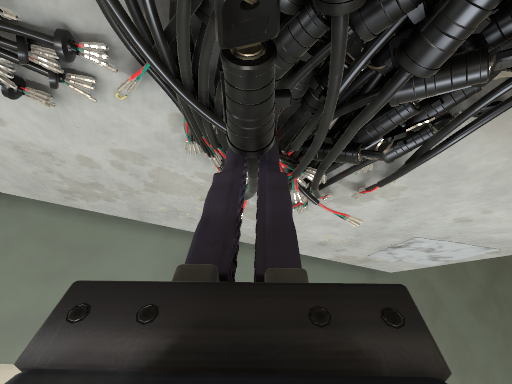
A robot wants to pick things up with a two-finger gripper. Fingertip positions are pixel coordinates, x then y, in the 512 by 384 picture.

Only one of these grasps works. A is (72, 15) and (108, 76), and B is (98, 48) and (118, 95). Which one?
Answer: A

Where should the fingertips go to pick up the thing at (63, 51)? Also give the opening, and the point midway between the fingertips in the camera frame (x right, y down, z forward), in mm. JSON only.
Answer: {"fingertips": [[82, 23], [100, 67]], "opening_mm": 41, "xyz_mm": [-137, -121, 219]}

